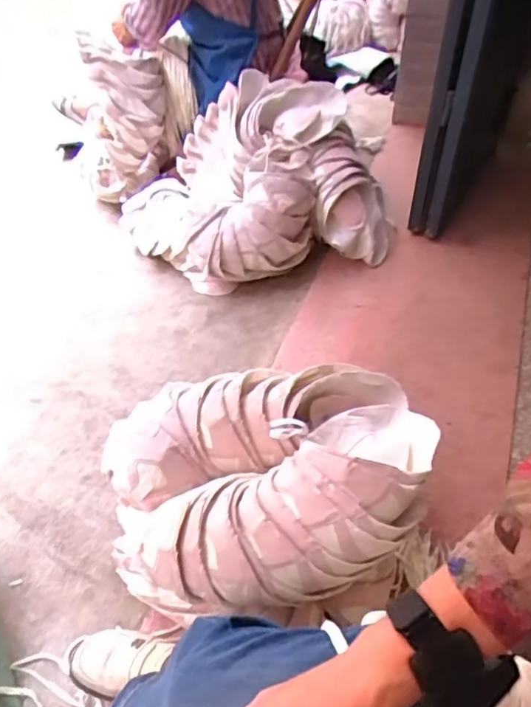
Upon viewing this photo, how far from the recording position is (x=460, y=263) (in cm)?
144.9

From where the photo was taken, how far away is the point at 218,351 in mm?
1295

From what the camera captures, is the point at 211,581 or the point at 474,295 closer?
the point at 211,581

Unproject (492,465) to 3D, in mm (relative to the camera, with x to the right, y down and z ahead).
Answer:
(425, 210, 1026)

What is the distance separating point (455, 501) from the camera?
3.209ft

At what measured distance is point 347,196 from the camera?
1418 millimetres

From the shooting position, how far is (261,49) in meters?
1.598

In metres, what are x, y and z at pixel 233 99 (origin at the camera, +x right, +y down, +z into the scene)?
(-0.078, -0.631, 1.378)

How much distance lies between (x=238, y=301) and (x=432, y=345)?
1.647 feet

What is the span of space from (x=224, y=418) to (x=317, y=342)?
0.548m

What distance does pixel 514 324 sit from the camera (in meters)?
1.275

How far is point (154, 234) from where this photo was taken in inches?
59.04

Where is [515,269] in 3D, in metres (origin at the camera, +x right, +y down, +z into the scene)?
(0.649, -0.217, 1.426)

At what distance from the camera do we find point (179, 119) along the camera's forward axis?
5.458ft

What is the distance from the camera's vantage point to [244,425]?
0.778 meters

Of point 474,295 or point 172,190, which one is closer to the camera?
point 474,295

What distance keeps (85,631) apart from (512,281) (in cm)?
122.7

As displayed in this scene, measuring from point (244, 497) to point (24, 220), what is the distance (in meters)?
1.571

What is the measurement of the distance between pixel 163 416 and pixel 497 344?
0.820 metres

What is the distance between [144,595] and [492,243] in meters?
1.210

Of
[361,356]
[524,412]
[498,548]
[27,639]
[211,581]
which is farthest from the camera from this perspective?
[361,356]

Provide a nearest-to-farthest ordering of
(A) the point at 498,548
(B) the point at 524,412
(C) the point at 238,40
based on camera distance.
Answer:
(A) the point at 498,548 < (B) the point at 524,412 < (C) the point at 238,40
